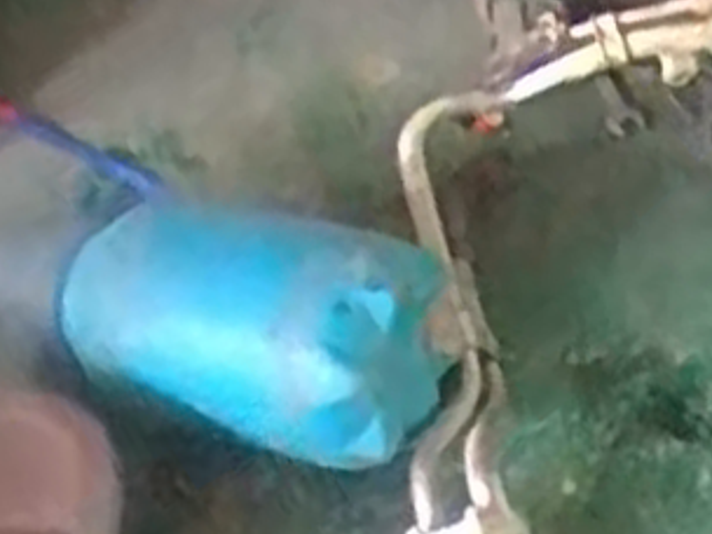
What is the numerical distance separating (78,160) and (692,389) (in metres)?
0.467

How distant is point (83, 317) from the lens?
1.050 meters

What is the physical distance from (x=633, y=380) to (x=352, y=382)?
209mm

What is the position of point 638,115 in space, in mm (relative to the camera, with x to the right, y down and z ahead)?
(193, -104, 1145)

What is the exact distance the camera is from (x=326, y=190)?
1.174 meters

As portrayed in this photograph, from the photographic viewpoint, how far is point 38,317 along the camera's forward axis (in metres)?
1.073

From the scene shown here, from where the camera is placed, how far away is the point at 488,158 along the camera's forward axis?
3.710ft

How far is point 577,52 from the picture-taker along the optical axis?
3.553 feet

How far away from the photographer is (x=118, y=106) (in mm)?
1305

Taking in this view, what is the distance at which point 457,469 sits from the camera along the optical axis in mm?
952

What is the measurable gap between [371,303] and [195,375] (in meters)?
0.119

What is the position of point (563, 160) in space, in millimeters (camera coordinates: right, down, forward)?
(140, -72, 1138)

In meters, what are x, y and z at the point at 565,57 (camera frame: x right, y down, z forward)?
(0.135, -0.136, 1.084)

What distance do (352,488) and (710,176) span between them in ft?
1.117

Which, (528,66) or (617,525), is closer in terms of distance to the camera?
(617,525)

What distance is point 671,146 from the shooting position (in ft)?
3.741

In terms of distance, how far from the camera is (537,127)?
1137 millimetres

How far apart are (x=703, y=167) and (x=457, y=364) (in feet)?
0.832

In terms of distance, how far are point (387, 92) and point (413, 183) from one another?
0.125 metres

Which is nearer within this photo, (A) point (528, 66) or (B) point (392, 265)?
(B) point (392, 265)

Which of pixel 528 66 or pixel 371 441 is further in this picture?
pixel 528 66
